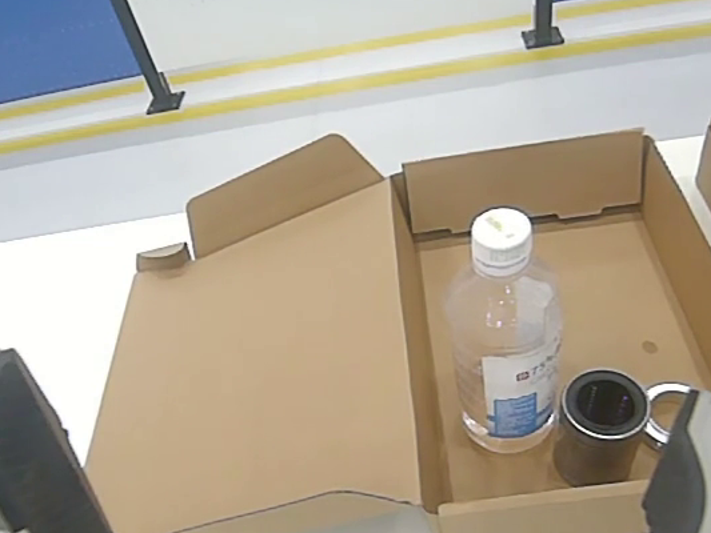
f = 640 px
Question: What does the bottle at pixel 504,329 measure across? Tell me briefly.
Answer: Probably around 0.061 m.

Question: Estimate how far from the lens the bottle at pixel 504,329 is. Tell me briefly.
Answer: Approximately 0.345 m.

